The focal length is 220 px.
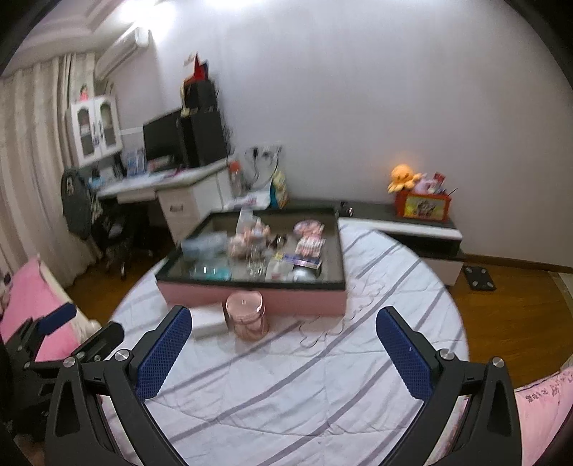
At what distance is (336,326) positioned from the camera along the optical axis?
26.3 centimetres

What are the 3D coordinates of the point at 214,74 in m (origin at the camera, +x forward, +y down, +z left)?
(1.183, -1.238, 0.490)

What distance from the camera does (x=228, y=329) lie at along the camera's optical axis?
0.273 metres

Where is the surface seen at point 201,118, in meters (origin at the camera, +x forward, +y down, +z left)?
(1.133, -0.788, 0.500)

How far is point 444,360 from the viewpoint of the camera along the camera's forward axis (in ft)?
0.184

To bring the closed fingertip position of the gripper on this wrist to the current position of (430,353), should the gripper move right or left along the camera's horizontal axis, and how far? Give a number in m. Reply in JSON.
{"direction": "right", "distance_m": 0.055}

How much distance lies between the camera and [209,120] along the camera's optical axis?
3.936 ft

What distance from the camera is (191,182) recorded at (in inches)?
43.75

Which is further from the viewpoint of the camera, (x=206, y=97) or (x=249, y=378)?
(x=206, y=97)

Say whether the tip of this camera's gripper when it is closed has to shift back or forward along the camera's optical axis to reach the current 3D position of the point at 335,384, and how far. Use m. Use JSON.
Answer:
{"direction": "forward", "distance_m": 0.066}

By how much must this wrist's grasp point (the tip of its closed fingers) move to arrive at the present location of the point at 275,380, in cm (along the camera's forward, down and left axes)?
(8.0, 11.0, 0.9)

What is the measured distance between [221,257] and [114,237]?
5.435 ft

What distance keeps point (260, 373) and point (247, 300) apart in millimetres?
88

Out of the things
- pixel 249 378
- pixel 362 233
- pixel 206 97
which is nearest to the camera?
pixel 249 378

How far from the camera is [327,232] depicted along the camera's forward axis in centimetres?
44.9

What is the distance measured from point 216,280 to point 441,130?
1462 mm

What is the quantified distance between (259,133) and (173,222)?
817 millimetres

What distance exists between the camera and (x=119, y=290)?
1.435 meters

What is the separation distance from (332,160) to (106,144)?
2.260m

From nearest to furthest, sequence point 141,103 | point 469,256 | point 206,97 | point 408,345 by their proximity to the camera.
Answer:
point 408,345
point 206,97
point 469,256
point 141,103

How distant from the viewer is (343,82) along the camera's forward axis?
3.327 ft

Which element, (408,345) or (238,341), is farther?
(238,341)

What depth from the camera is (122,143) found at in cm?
177.8

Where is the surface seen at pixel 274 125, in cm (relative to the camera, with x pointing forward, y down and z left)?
(129.6, -79.0, 4.8)

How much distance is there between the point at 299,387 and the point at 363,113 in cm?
137.5

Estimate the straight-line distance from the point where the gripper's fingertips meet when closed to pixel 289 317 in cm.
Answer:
16.9

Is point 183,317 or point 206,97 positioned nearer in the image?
point 183,317
